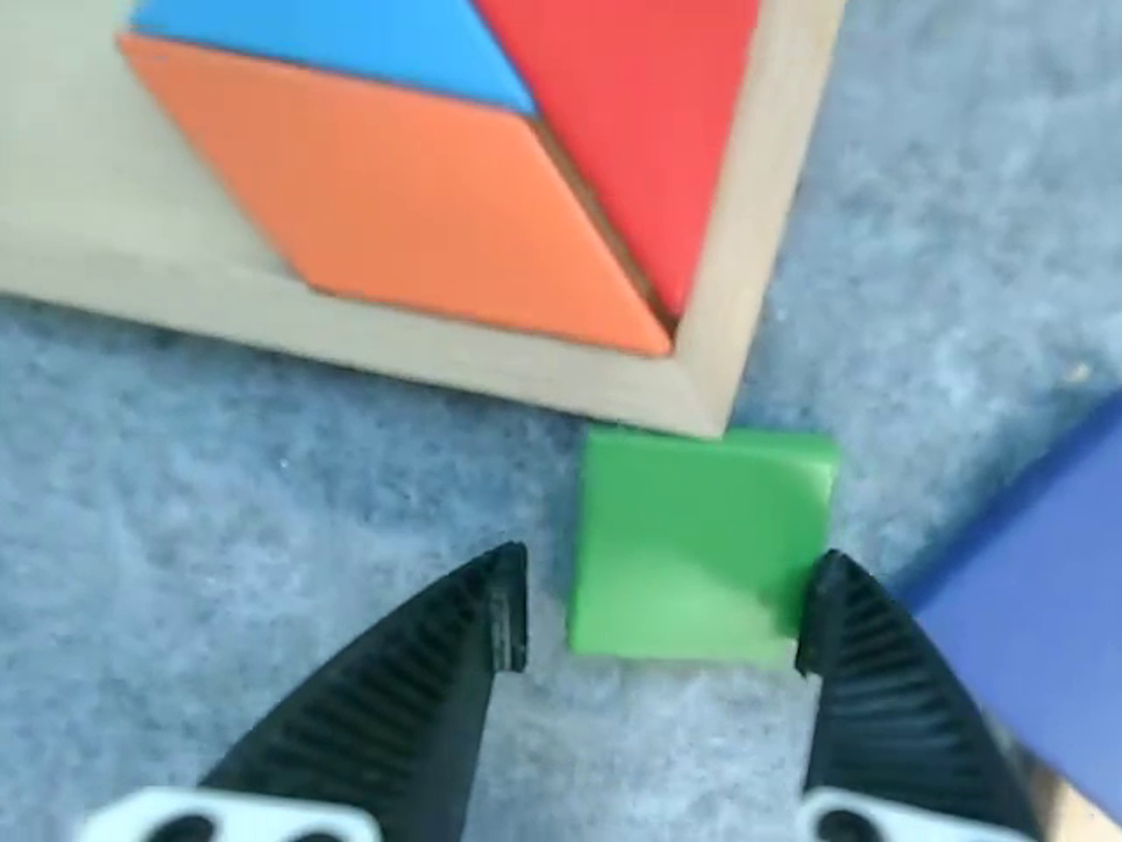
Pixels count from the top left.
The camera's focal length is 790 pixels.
Input: How much is the distance from the blue triangle seen at (430, 44) to the orange parallelogram seen at (404, 197)?
Output: About 1.7 cm apart.
Input: open gripper how much for the green square seen at (703, 534)?
Output: Looks like 3.4 cm.
Input: How far is the red triangle seen at (633, 79) located from the green square seen at (703, 534)?
Output: Straight line: 5.9 cm.
